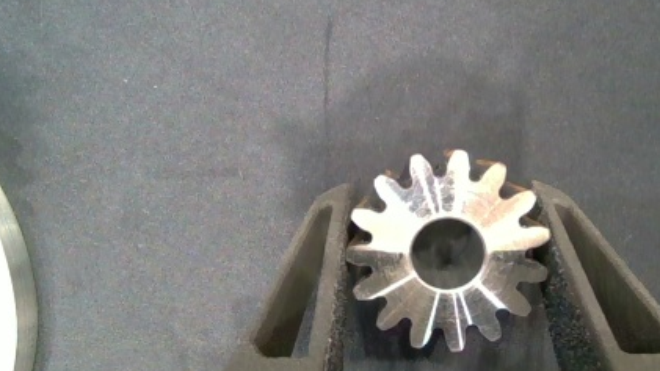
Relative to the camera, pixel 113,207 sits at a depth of 13.7 cm.
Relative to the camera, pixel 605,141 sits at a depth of 11.6 cm.
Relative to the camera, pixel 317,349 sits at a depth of 7.5 cm.
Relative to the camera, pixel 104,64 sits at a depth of 13.4 cm.
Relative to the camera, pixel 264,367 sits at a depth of 7.3 cm.
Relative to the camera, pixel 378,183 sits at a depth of 10.5 cm.
